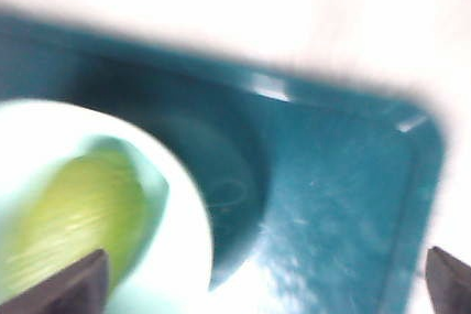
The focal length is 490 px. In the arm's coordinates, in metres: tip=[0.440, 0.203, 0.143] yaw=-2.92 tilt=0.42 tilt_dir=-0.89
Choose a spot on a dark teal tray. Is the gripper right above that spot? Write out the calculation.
Dark teal tray: pixel (316, 174)
Where the gripper would land: (313, 209)
Error right in the picture ≈ 0.001 m
Error up in the picture ≈ 0.016 m
Picture right, in the arm's axes = (cos(yaw), sin(yaw)) = (cos(-2.92), sin(-2.92)) = (-0.976, -0.220)
Picture up, in the arm's axes = (-sin(yaw), cos(yaw)) = (0.220, -0.976)
Move = error right × picture right + error up × picture up = 0.001 × (-0.976, -0.220) + 0.016 × (0.220, -0.976) = (0.003, -0.016) m
Goal = tip + move = (0.440, 0.203) + (0.003, -0.016) = (0.443, 0.187) m
Length of the move = √(0.003² + (-0.016)²) = 0.016 m
Lined up (within 0.02 m)? 0.016 < 0.02, so yes
